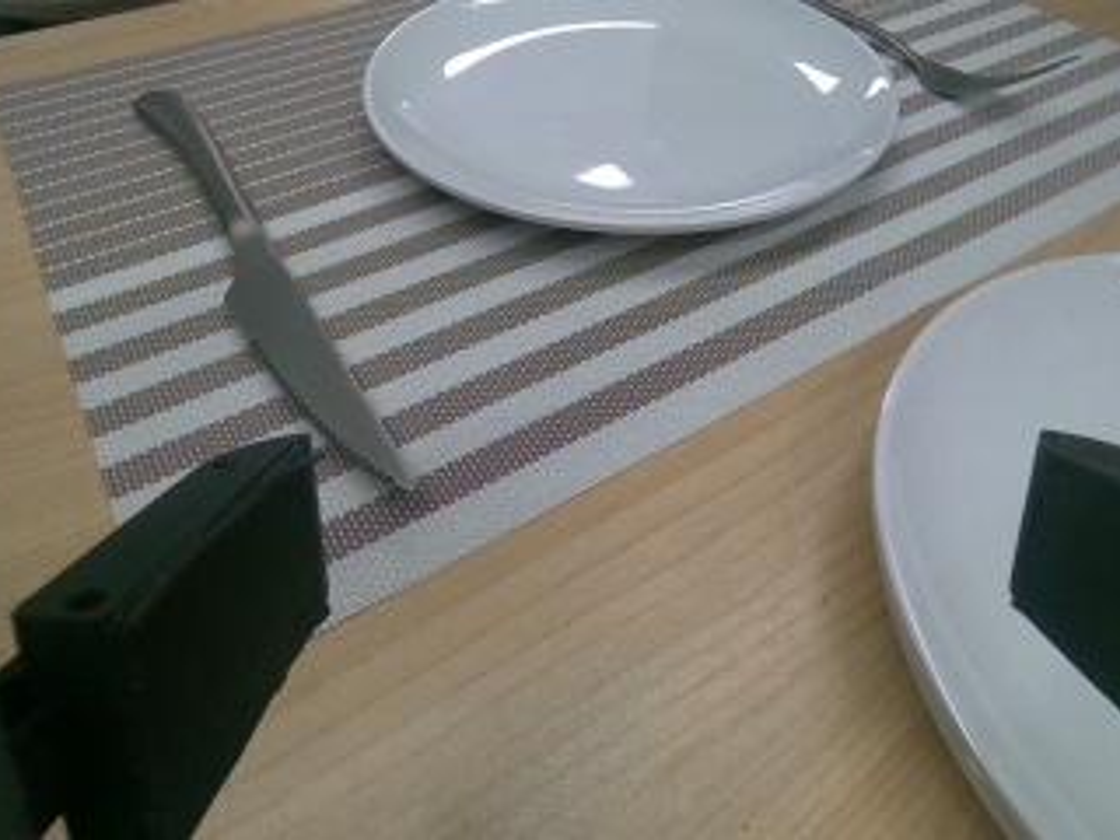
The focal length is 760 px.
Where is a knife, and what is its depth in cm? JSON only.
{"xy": [271, 299], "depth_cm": 22.3}
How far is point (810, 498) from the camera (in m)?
0.188
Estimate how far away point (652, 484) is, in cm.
19.0
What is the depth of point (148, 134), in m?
0.289
